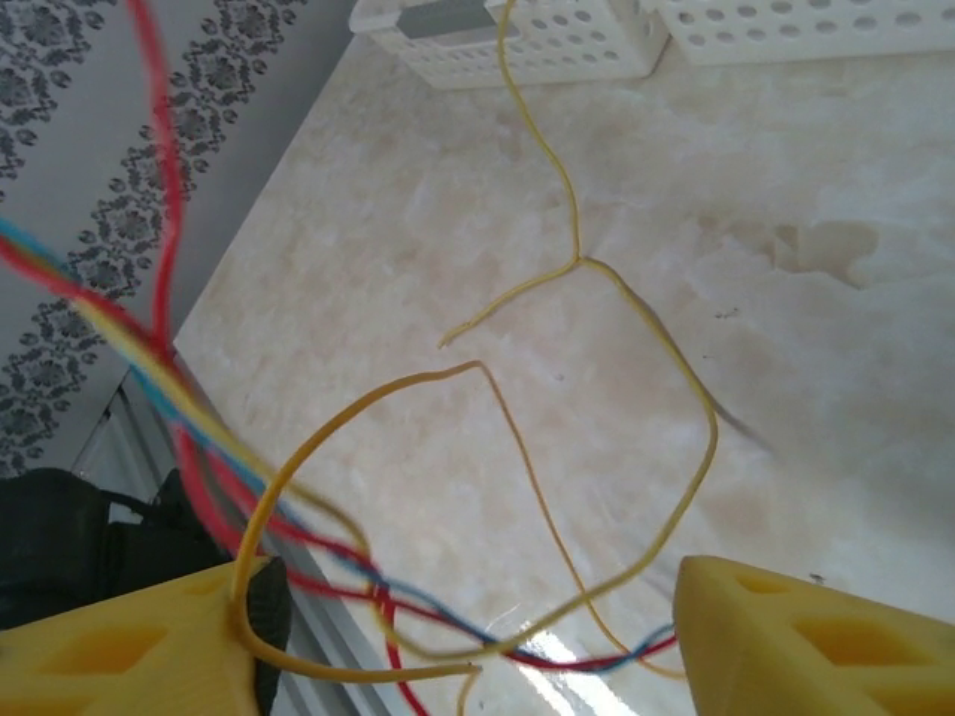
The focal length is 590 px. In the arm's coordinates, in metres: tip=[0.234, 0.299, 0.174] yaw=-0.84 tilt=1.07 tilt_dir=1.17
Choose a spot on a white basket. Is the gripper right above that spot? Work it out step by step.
White basket: pixel (561, 41)
Where the gripper would land: (756, 622)
Offset right in the picture ≈ -0.029 m
Offset up in the picture ≈ 0.291 m
Picture right, in the arm's axes = (cos(yaw), sin(yaw)) = (cos(-0.84), sin(-0.84)) = (0.667, -0.745)
Picture up, in the arm's axes = (-sin(yaw), cos(yaw)) = (0.745, 0.667)
Move = offset right × picture right + offset up × picture up = -0.029 × (0.667, -0.745) + 0.291 × (0.745, 0.667) = (0.197, 0.216) m
Goal = tip + move = (0.234, 0.299) + (0.197, 0.216) = (0.431, 0.515) m
Length of the move = √(0.197² + 0.216²) = 0.292 m
Lined up (within 0.02 m)? 0.292 ≥ 0.02, so no
